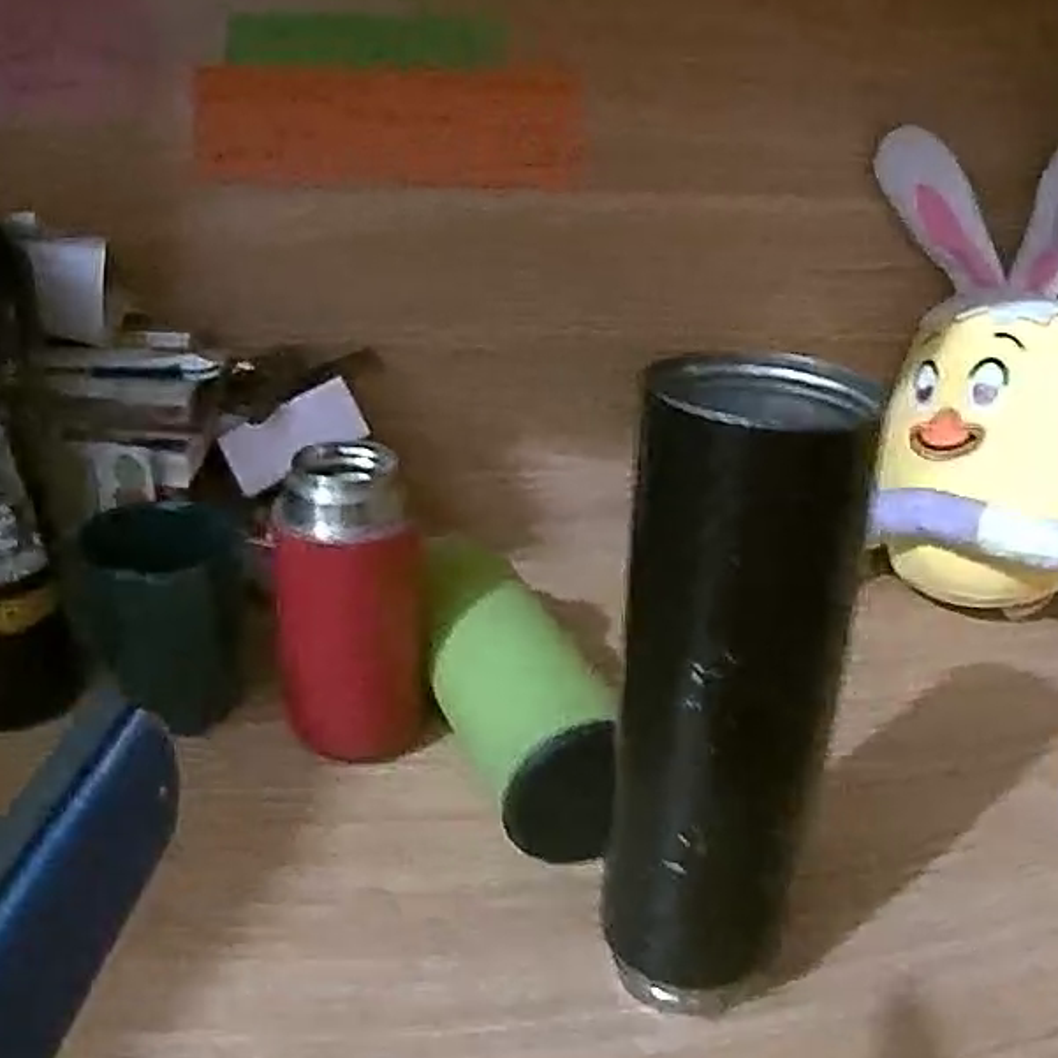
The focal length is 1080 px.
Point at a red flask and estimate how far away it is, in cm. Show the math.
Position in the image: (347, 544)
Endpoints: (275, 605), (421, 598)
Size in the image = √((421 − 275)² + (605 − 598)²) = 146 px
Physical size ≈ 5.8 cm
Depth = focal length × physical size / size in the image = 1080 × 5.8 / 146 = 42.9 cm
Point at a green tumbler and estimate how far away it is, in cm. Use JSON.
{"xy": [534, 720], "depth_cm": 37.4}
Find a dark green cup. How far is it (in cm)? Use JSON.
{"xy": [152, 617], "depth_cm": 39.7}
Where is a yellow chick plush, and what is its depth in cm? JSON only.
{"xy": [1013, 442], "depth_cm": 54.1}
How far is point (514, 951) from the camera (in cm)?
33.8
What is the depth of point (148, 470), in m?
0.46
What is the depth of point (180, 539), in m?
0.45
